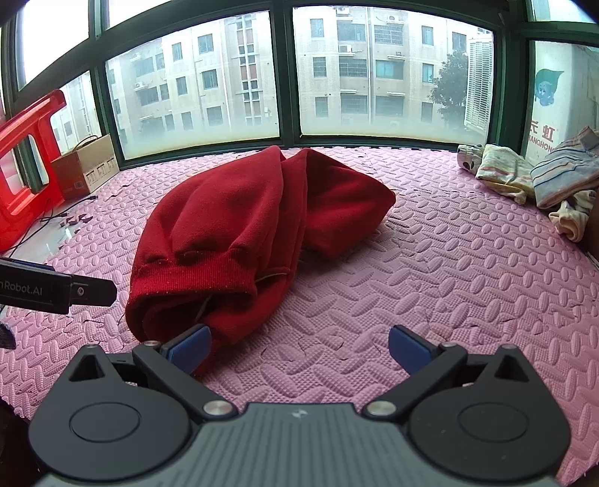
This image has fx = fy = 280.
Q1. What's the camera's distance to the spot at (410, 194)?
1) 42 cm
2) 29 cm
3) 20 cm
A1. 1)

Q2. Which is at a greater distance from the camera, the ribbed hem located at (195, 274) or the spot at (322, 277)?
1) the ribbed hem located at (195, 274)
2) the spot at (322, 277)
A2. 2)

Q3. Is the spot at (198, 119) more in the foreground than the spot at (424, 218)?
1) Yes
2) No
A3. 2)

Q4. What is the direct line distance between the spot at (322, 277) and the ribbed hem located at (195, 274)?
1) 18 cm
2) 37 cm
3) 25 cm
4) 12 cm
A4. 4)

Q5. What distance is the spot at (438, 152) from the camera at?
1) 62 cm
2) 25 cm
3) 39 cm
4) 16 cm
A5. 1)

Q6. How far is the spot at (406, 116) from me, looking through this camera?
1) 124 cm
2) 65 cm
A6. 2)

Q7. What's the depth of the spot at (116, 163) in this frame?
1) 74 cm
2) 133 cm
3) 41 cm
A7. 1)

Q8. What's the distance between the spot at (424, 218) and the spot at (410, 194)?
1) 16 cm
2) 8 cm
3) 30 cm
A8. 2)

